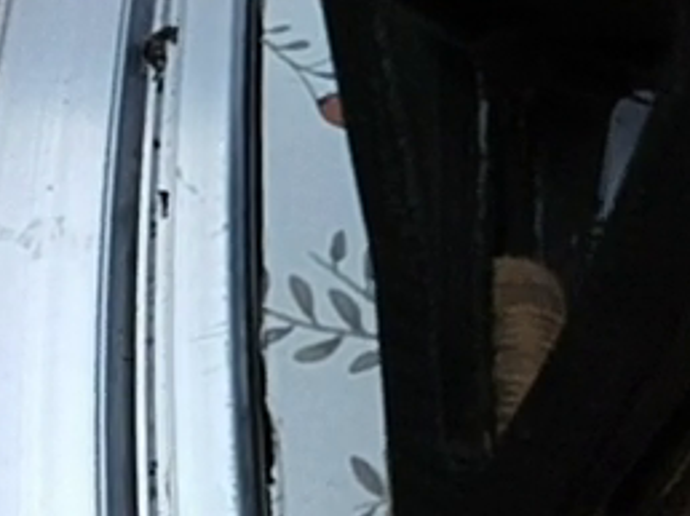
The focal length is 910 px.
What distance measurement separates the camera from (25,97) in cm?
13.6

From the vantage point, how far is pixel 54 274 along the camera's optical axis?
12.4 cm

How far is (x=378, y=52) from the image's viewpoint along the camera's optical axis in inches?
3.51

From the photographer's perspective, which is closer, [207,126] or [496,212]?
[496,212]

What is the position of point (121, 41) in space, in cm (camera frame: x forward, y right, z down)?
(14.0, -3.6, -3.4)

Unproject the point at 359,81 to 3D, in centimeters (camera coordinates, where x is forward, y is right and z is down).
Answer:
(9.1, 0.1, -1.8)

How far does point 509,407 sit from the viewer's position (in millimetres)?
90

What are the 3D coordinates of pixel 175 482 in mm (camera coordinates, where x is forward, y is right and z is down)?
(113, -22, 28)

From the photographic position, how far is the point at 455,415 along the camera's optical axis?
88 millimetres

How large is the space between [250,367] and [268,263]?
1.5 centimetres

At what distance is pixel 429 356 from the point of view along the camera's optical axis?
0.290 ft

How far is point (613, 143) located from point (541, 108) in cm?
1.7

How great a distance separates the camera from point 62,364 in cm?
11.9

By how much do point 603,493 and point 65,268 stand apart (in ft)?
0.264

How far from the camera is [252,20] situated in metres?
0.141

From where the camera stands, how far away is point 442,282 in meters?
0.089

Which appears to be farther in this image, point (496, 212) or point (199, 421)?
point (199, 421)

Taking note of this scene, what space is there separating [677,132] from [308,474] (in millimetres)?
68

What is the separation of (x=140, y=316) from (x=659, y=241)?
0.077m

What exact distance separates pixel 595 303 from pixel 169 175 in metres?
0.076
